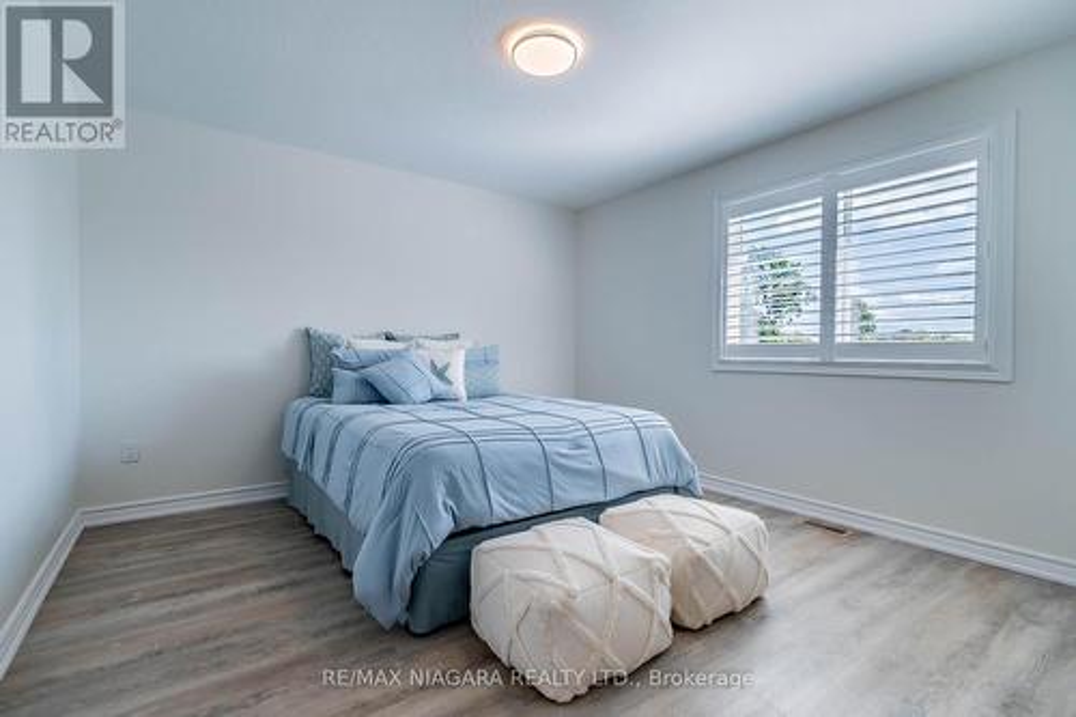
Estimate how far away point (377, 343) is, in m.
3.26
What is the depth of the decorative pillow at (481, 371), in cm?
340.2
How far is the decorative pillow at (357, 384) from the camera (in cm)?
284.8
